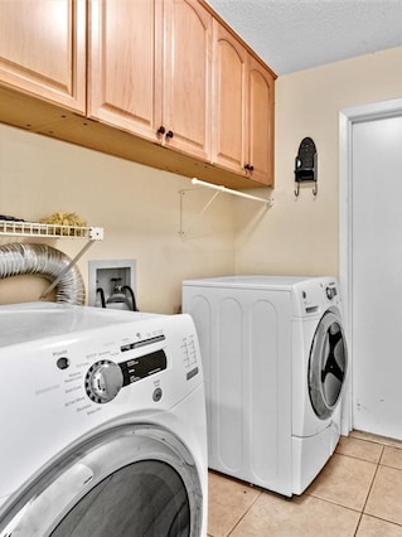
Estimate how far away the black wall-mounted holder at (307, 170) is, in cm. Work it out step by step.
Edges: (313, 139), (313, 195)
True size ≈ 36.5 cm
Size in the image = 195 - 139 = 56 px
Focal length ≈ 360 px
Depth = focal length × true size / size in the image = 360 × 36.5 / 56 = 234.6 cm
